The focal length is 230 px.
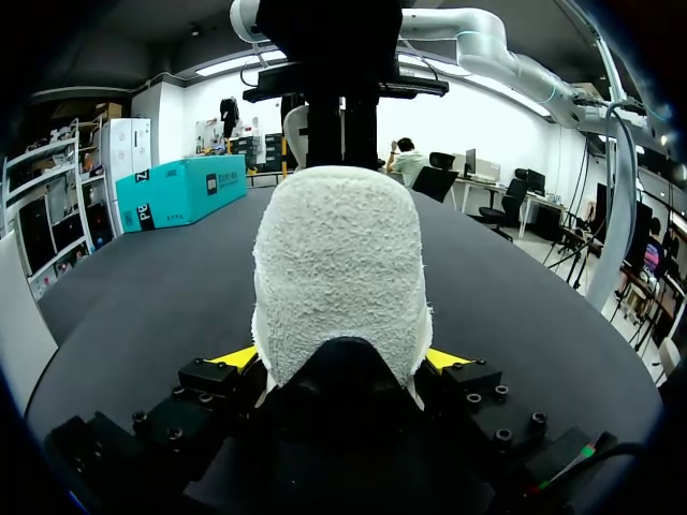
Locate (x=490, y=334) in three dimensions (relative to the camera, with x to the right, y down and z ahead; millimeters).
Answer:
(128, 61, 158)

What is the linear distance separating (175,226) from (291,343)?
540 mm

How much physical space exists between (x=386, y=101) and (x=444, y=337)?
135.51 inches

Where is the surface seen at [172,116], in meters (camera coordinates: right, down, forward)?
(-2.638, -2.295, 2.216)

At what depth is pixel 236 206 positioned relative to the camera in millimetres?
596

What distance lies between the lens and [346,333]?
2.81 inches

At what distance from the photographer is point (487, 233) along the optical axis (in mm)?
416

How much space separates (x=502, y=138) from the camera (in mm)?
2761

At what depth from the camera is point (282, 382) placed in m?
0.075

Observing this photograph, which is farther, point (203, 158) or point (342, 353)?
point (203, 158)

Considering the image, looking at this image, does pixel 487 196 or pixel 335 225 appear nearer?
pixel 335 225

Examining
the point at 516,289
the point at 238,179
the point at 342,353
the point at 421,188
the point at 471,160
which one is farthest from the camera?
the point at 471,160

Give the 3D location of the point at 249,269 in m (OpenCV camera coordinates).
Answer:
(-0.109, 0.008, 0.254)

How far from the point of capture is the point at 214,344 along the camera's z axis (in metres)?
0.145

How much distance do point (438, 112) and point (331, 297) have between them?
147.62 inches

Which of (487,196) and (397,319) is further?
(487,196)

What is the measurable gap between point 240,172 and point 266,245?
30.97 inches

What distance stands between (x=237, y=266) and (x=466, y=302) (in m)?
0.264

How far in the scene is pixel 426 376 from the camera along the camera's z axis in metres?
0.080

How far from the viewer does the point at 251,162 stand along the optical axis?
259.5 centimetres

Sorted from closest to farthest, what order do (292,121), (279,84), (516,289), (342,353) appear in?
(342,353)
(279,84)
(292,121)
(516,289)

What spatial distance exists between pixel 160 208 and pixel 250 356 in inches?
21.39

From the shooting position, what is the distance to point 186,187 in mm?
401
